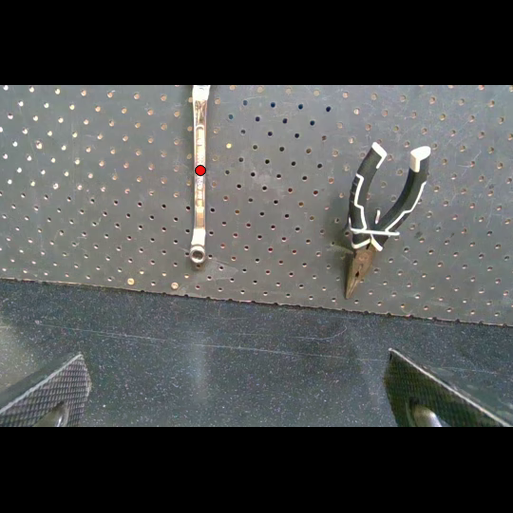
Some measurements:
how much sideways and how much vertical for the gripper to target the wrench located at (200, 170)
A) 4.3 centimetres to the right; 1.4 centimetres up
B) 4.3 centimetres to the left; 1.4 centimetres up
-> B
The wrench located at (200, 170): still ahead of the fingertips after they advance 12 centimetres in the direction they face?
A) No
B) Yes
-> B
